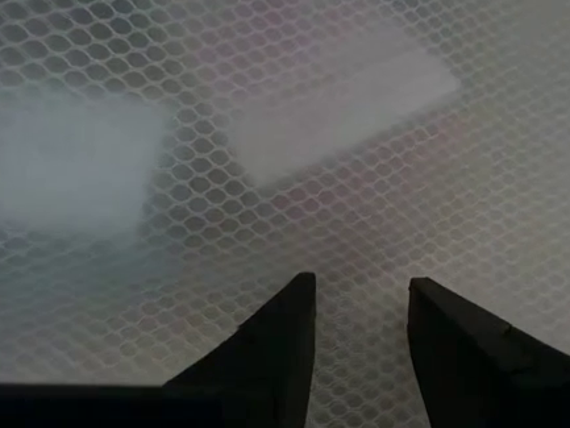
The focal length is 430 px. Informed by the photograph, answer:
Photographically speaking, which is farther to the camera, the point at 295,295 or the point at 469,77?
the point at 469,77

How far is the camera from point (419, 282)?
9.4 cm

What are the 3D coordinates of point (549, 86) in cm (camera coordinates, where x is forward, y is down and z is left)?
(13.1, -4.1, -8.5)

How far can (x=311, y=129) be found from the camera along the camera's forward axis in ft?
0.411

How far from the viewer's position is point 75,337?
111mm

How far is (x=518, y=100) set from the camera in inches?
5.08

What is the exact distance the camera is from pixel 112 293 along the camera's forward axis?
114 mm

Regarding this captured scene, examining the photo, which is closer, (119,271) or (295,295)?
(295,295)

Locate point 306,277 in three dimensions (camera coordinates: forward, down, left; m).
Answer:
(0.102, 0.015, -0.005)

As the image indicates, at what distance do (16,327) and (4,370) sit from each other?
10mm

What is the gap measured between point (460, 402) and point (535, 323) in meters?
0.050

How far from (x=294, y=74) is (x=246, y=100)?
0.016 metres

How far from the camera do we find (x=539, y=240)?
0.373ft

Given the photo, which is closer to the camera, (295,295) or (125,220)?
(295,295)

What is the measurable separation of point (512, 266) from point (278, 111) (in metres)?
0.079

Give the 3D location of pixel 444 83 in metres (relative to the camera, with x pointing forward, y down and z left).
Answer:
(0.129, -0.040, -0.049)

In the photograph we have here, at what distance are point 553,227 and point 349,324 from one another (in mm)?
64

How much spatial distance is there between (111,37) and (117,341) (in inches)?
3.26

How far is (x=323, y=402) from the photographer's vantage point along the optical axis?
0.345 ft

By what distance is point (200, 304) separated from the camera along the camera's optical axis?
11.2 centimetres

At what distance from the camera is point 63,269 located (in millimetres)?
115
